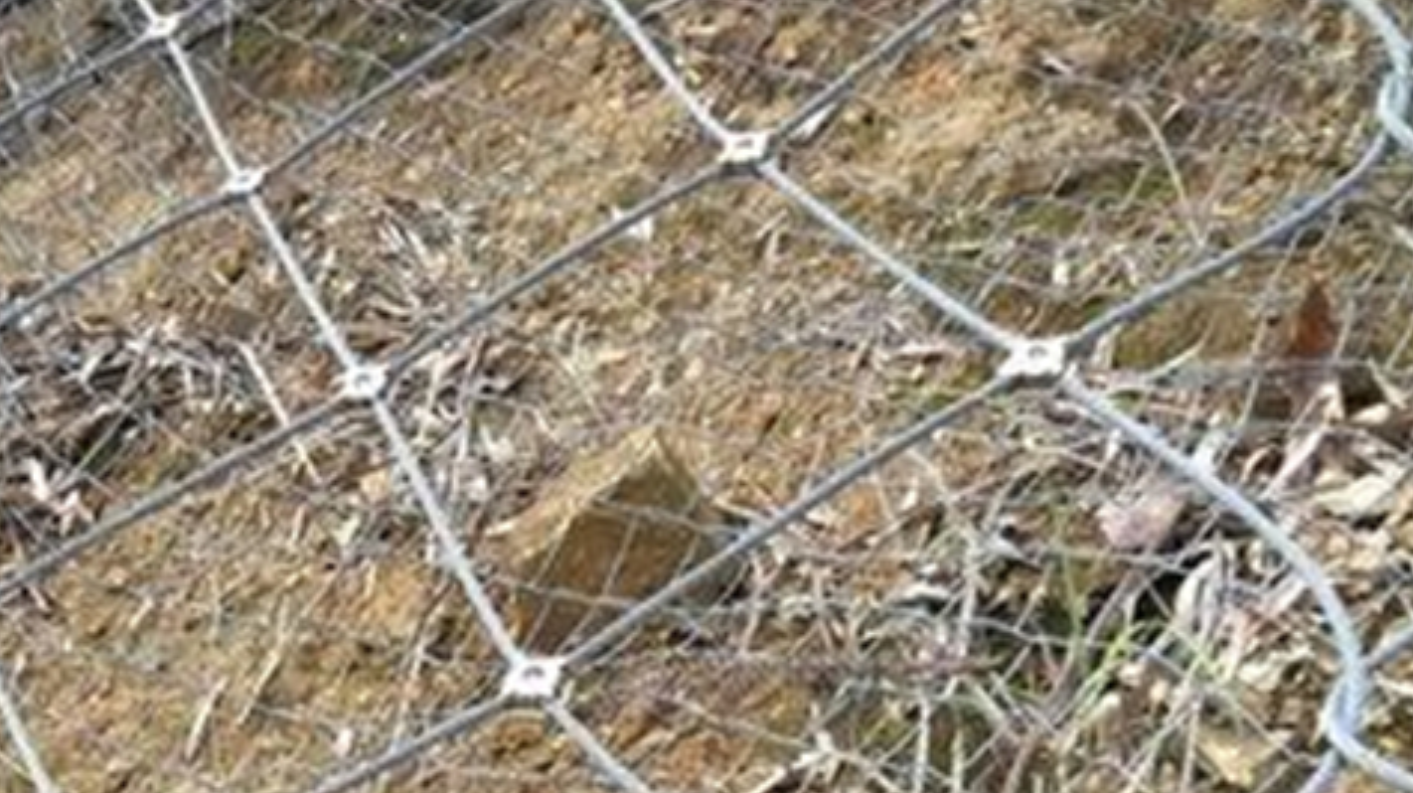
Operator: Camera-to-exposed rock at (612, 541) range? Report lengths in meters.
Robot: 2.20 m
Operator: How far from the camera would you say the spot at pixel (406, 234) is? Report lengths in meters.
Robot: 2.62 m
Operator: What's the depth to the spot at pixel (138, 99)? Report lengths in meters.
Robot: 2.88 m
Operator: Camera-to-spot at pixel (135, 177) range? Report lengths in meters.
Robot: 2.82 m
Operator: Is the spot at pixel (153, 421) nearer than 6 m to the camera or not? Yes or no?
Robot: yes
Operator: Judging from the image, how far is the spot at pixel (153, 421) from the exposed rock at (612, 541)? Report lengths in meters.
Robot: 0.50 m
